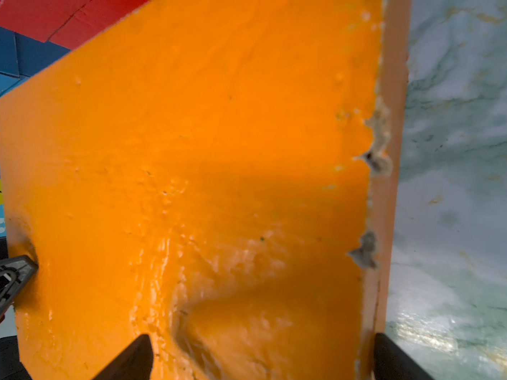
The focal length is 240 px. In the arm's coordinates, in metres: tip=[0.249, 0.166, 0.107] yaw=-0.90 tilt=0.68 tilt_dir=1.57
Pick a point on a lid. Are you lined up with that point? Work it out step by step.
Lid: at (195, 335)
Spot straight below the gripper: (256, 347)
Offset right in the image ≈ -0.024 m
Offset up in the image ≈ 0.001 m
Image right, in the arm's axes = (cos(yaw), sin(yaw)) = (cos(-0.90), sin(-0.90)) = (0.622, -0.783)
Image up, in the arm's axes = (-sin(yaw), cos(yaw)) = (0.783, 0.622)
Move = offset right × image right + offset up × image up = -0.024 × (0.622, -0.783) + 0.001 × (0.783, 0.622) = (-0.014, 0.019) m
Target = tip + move = (0.249, 0.166) + (-0.014, 0.019) = (0.235, 0.185) m
Length of the move = √((-0.014)² + 0.019²) = 0.024 m
Lined up (within 0.02 m)? 0.024 ≥ 0.02, so no
